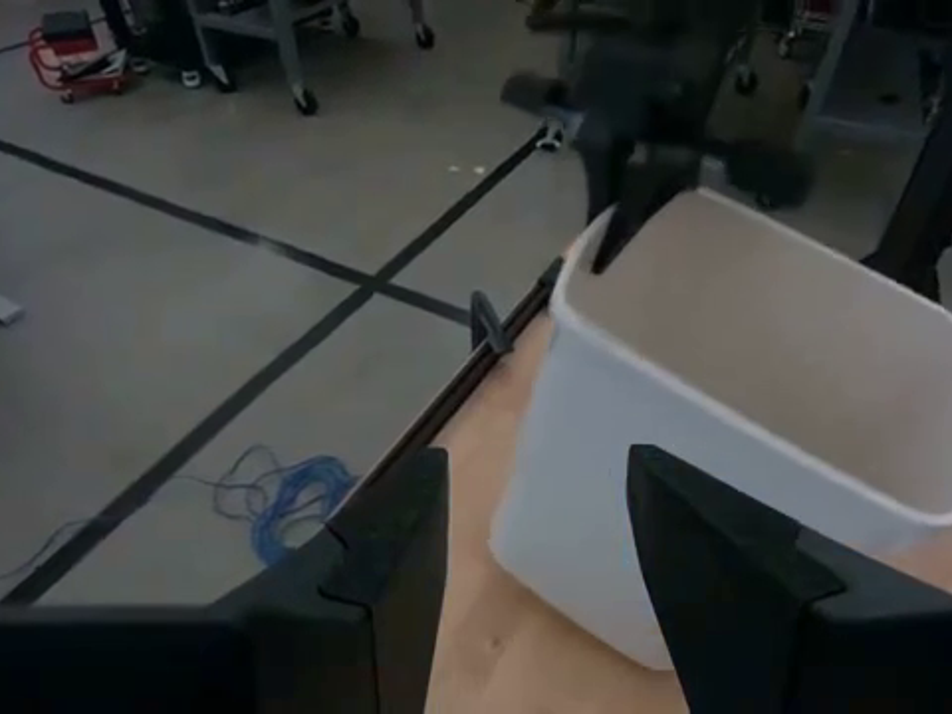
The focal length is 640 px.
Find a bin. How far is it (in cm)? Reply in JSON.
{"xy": [736, 340], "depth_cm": 42.7}
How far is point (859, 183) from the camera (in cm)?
282.9
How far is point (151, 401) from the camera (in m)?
1.919
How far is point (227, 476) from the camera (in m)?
1.727
